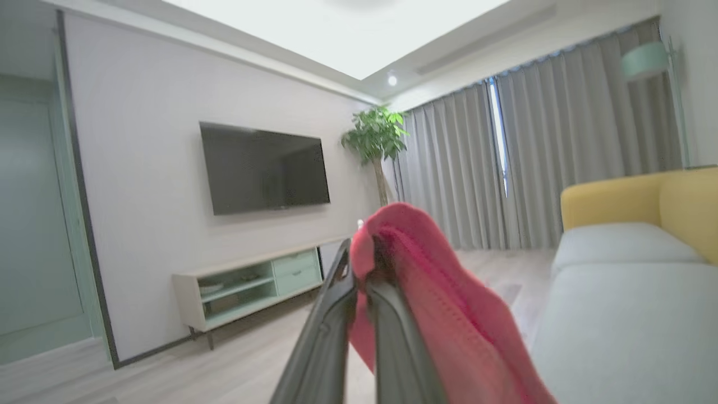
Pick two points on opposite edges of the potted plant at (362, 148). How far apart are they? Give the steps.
Actual span ≈ 67.4 cm
Opposite edges: (341, 141), (394, 159)
Span in the image = √((394 − 341)² + (159 − 141)²) = 56 px
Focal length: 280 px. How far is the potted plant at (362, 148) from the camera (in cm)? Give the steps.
Depth = focal length × actual span ÷ span in the image = 280 × 67.4 ÷ 56 = 337.0 cm
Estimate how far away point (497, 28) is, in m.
2.683
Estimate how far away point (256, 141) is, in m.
2.361
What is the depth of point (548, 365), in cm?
56.2
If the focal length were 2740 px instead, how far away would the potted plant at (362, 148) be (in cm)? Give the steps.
Depth = focal length × actual span ÷ span in the image = 2740 × 67.4 ÷ 56 = 3297.8 cm
